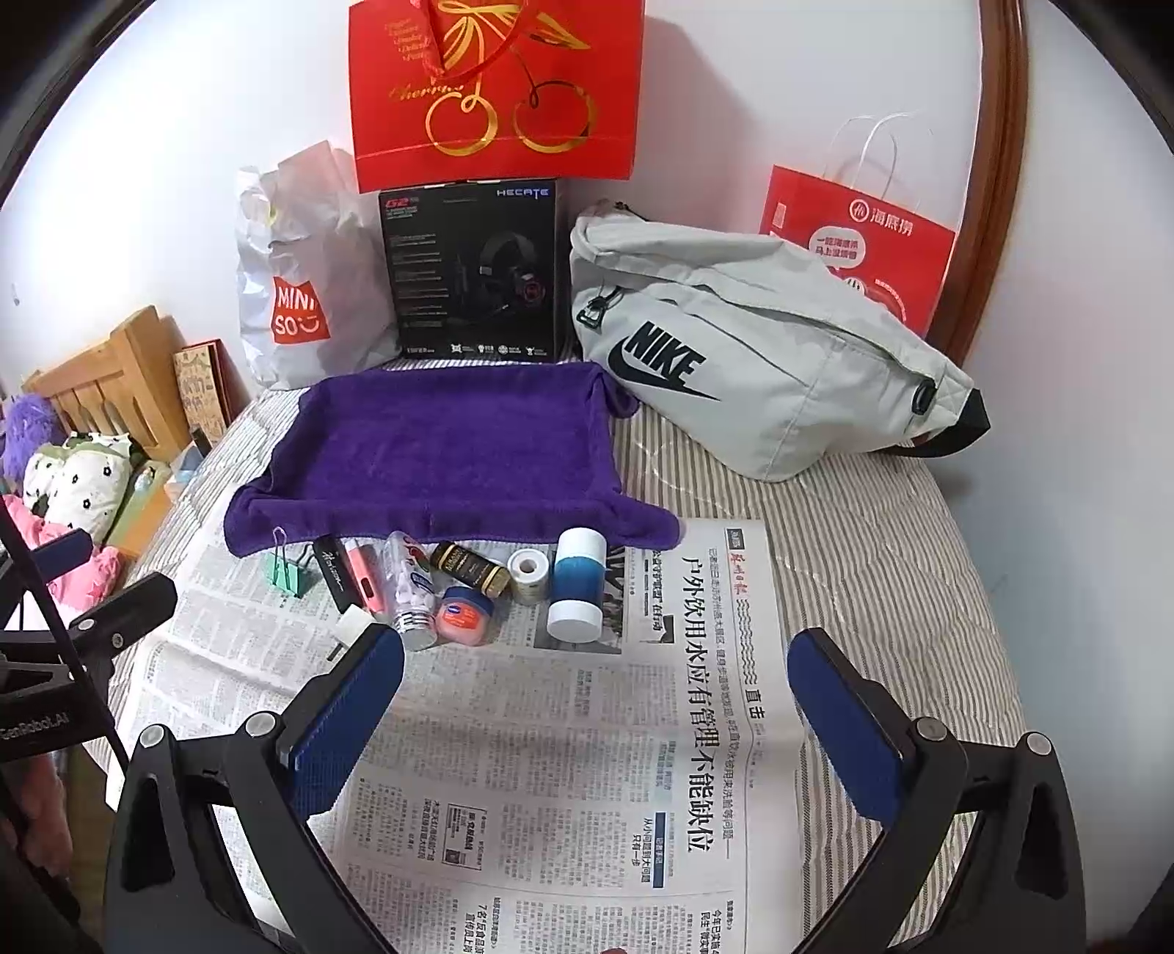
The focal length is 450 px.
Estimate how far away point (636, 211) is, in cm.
47.2
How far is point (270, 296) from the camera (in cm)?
40.5
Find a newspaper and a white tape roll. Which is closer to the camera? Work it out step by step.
Newspaper: at (540, 793), depth: about 21.9 cm
White tape roll: at (527, 568), depth: about 31.4 cm
Depths: 21.9 < 31.4
Closer to the camera: newspaper
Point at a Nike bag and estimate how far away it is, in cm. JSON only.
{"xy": [739, 336], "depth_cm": 35.7}
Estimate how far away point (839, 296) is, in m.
0.304
